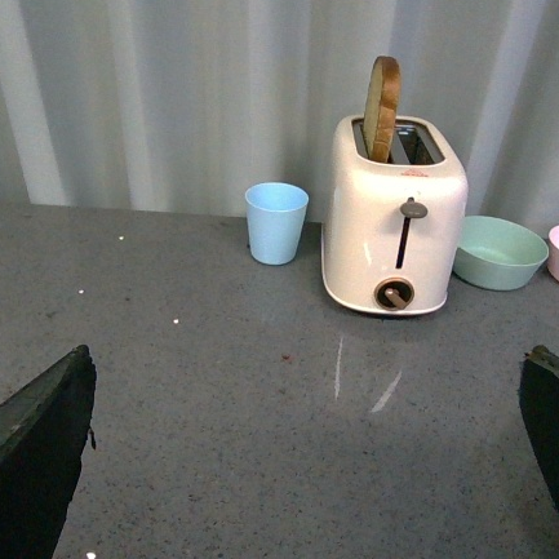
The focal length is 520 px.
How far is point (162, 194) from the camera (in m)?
0.755
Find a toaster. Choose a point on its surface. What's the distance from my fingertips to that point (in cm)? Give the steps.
Where the fingertips would meet: at (304, 365), depth ≈ 10.2 cm
Toaster: at (393, 223), depth ≈ 49.5 cm
Ahead = object depth − fingertip depth = 49.5 − 10.2 = 39.3 cm
Right of the fingertips ≈ 12.0 cm
Down from the fingertips ≈ -5.3 cm
Total distance = √(ahead² + right² + down²) = √(39.3² + 12.0² + (-5.3)²) = 41.4 cm
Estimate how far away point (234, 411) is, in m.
0.450
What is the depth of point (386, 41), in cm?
61.9
